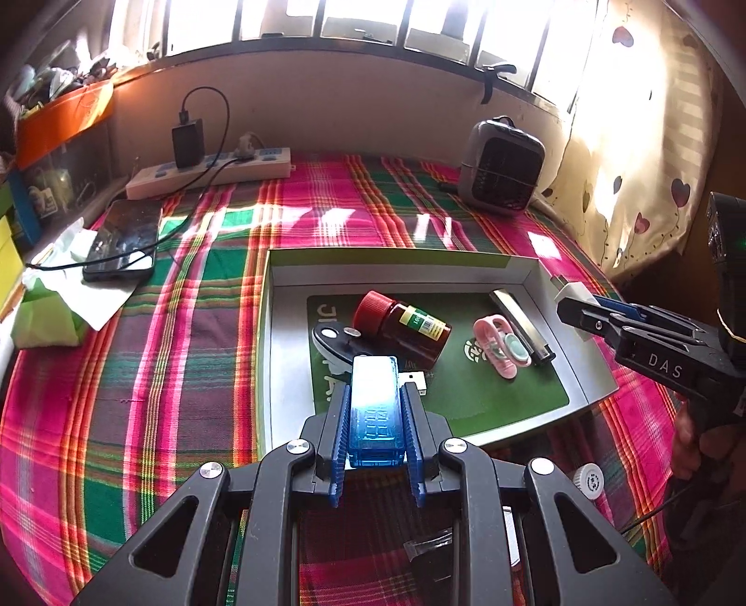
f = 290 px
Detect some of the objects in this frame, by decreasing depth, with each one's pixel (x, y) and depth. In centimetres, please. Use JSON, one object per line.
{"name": "gray portable heater", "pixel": [502, 163], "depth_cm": 32.3}
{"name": "black power adapter", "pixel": [188, 139], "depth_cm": 28.0}
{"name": "white power strip", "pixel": [152, 182], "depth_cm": 27.8}
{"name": "green white cardboard box", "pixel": [301, 288], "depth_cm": 21.3}
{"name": "pink hair clip", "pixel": [494, 334], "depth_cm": 18.9}
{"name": "brown medicine bottle", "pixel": [420, 337], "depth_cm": 16.6}
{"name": "white bottle cap", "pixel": [589, 478], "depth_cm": 12.3}

